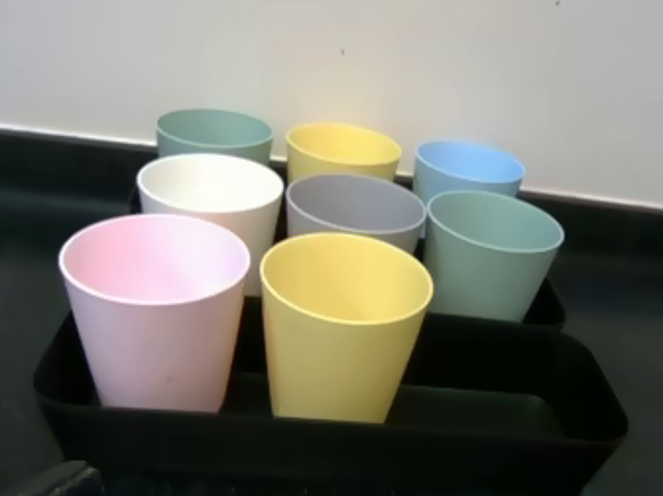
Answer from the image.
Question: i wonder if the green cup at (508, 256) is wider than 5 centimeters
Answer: yes

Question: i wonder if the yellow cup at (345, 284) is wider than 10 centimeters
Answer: no

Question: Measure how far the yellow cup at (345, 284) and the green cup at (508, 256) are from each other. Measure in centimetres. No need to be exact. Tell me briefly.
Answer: Looks like 9 centimeters.

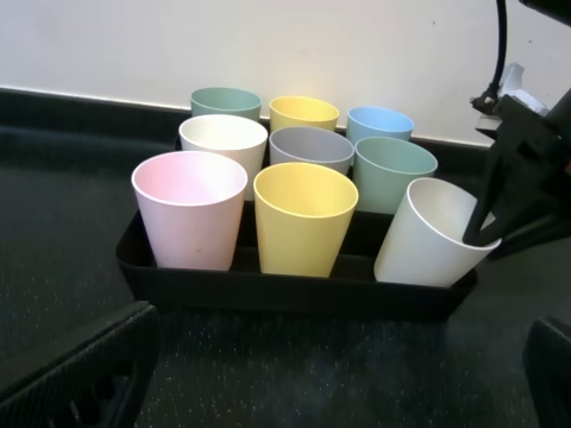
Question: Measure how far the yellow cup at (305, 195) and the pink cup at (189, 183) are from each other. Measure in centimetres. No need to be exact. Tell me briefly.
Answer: Looks like 9 centimeters.

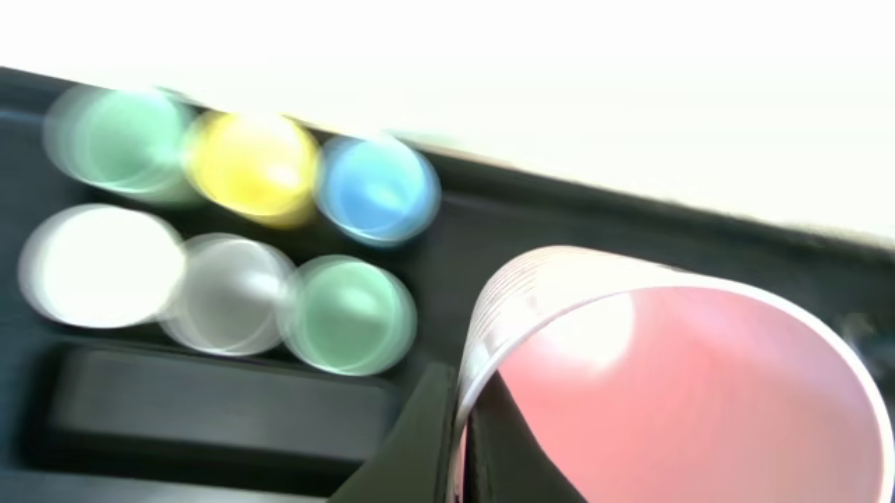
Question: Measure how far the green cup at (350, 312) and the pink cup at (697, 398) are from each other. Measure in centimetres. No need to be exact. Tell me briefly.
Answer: Looks like 23 centimeters.

